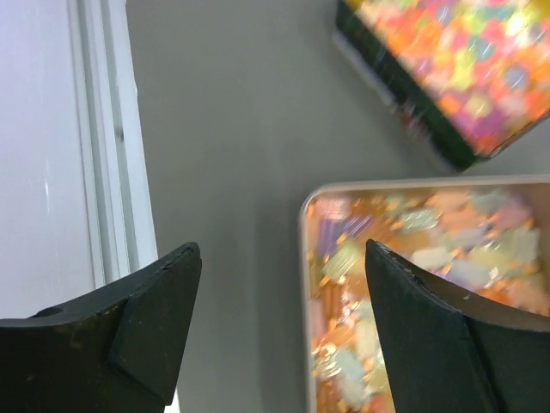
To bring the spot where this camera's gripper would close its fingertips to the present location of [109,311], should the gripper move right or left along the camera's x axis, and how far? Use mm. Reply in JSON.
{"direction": "left", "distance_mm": 40}

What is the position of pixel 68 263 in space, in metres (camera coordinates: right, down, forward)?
(-0.175, 0.047, 0.276)

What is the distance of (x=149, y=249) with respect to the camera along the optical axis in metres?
0.279

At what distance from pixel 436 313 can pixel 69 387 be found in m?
0.079

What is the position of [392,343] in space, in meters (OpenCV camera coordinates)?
(0.038, 0.046, 0.112)

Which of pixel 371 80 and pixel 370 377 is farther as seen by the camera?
pixel 371 80

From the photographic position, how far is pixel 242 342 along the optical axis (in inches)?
10.19

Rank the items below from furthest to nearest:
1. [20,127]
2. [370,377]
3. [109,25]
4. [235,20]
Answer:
[109,25] > [235,20] > [20,127] > [370,377]

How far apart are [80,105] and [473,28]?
369 millimetres

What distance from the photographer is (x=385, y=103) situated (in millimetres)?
287

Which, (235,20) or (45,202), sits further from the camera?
(235,20)

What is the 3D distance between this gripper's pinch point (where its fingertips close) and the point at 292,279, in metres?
0.122

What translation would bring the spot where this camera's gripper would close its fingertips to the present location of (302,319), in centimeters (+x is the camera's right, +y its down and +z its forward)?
(1.7, 6.8, 11.0)

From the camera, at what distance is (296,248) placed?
0.269m

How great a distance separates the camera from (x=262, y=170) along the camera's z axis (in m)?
0.281

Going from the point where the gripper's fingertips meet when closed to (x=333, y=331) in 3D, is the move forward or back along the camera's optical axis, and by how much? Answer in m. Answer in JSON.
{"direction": "forward", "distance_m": 0.099}

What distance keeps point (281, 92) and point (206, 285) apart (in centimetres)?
17.4

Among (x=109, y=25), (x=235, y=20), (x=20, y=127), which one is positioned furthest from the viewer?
(x=109, y=25)

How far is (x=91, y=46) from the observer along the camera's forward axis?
333 mm

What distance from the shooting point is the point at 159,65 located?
0.989 feet

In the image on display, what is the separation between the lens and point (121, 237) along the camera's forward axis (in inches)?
11.57

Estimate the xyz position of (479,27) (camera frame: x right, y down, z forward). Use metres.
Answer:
(0.172, -0.153, 0.284)

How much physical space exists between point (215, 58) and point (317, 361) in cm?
26.7

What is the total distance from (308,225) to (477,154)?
12.9 centimetres

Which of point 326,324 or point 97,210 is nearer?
point 326,324

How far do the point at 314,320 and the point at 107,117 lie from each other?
0.262m

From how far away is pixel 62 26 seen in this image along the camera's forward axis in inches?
13.01
